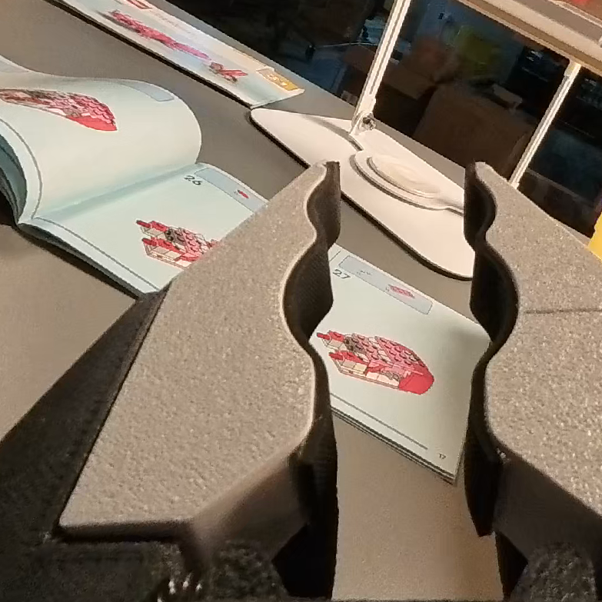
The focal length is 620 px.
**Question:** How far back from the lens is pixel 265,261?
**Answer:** 0.104 meters

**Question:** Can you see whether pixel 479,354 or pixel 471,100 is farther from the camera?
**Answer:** pixel 471,100

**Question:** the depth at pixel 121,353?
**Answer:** 0.091 meters

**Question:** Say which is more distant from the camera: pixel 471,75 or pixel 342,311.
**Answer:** pixel 471,75

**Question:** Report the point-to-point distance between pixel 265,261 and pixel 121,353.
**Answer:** 0.026 meters

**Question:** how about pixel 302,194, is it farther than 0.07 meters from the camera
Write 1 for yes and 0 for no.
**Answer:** 1

